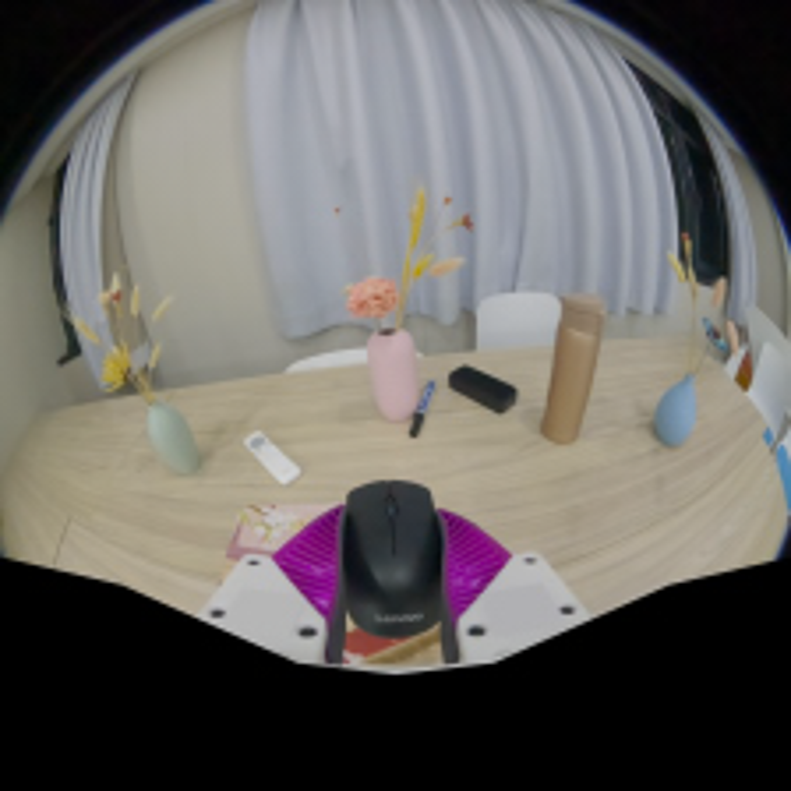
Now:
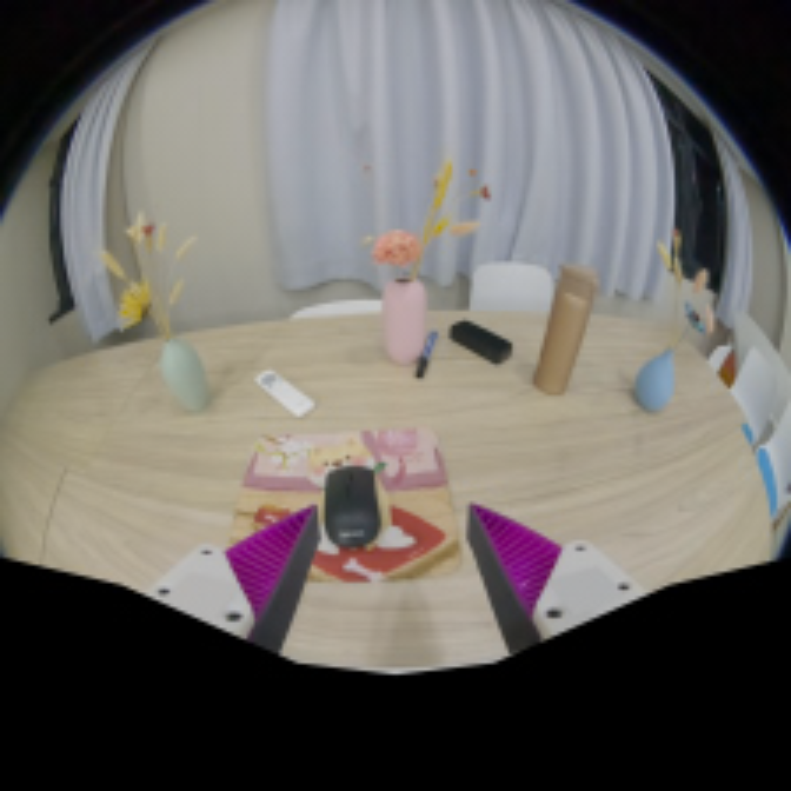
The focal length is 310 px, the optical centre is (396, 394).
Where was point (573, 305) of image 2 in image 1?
[580, 341]
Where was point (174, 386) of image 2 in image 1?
[161, 451]
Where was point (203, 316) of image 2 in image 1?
[207, 366]
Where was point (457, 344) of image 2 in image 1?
[457, 393]
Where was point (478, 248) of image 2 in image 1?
[480, 280]
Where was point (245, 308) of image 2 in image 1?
[248, 358]
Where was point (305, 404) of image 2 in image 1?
[291, 471]
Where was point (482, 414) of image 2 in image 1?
[482, 476]
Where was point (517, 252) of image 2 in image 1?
[521, 280]
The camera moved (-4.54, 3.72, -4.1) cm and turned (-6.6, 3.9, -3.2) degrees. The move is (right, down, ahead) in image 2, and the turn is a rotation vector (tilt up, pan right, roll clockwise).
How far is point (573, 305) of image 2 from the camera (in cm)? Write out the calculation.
Match in image 1: (580, 341)
Lens distortion: too large to triangulate
Estimated depth ≈ 37.4 cm
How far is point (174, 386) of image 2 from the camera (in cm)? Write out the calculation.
Match in image 1: (161, 451)
Lens distortion: too large to triangulate
Estimated depth ≈ 38.5 cm
